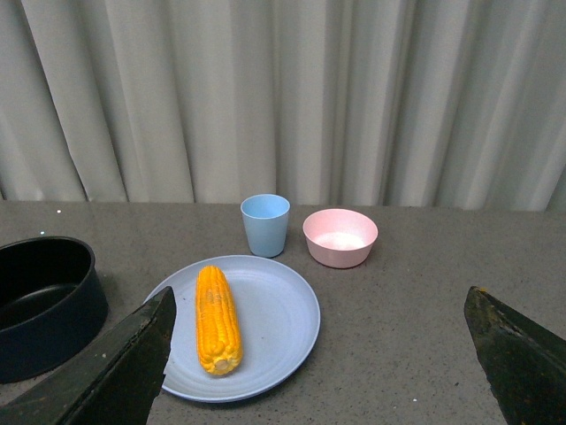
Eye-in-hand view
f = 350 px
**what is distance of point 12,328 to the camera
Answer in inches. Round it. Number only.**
14

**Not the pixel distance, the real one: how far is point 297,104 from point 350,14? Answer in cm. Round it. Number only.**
17

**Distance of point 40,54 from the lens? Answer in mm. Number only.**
577

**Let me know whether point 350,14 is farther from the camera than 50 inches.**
no

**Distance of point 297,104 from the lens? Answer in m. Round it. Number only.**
0.64

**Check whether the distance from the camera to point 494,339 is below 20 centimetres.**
yes

